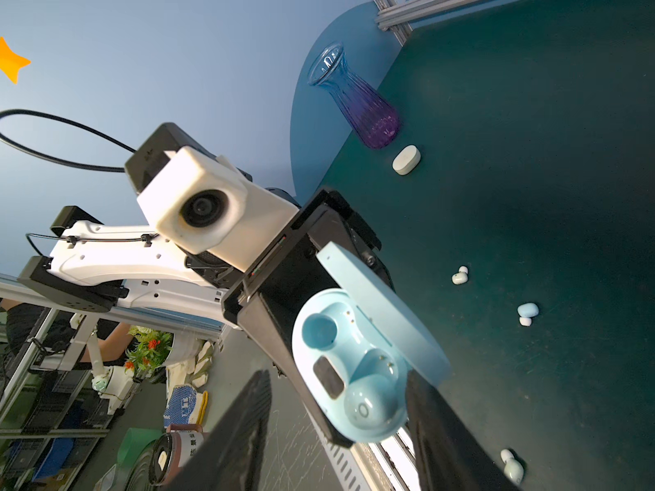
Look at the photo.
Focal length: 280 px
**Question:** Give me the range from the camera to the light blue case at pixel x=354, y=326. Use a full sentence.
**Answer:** The range from the camera to the light blue case is 11.3cm.

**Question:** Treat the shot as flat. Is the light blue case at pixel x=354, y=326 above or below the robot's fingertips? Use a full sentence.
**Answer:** The light blue case at pixel x=354, y=326 appears above the robot's fingertips in the shot.

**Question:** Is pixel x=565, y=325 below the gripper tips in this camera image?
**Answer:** No.

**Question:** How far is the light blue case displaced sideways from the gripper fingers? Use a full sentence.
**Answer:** The left/right displacement of the light blue case relative to the tool tip is 0.3cm to the right.

